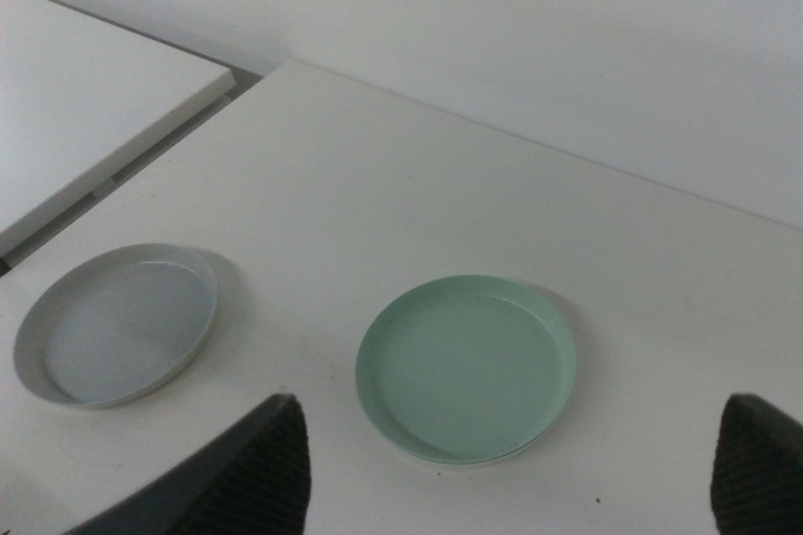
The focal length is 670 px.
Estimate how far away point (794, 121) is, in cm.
57.7
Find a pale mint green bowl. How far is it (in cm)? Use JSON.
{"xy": [464, 369], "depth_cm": 57.8}
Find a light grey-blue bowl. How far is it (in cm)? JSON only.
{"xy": [115, 323], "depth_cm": 64.4}
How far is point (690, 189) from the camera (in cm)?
69.1
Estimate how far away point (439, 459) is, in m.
0.515
